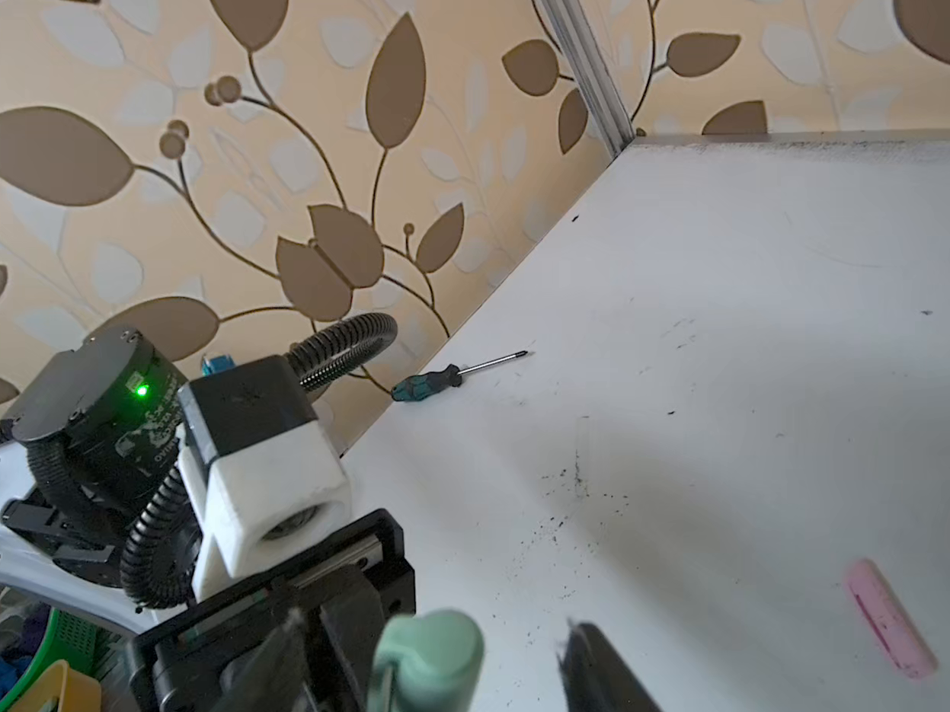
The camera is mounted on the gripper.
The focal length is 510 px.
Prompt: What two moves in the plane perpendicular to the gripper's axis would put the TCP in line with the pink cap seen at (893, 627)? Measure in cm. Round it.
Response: right 26 centimeters, down 17 centimeters

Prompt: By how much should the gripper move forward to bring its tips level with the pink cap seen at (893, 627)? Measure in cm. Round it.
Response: 13 centimeters

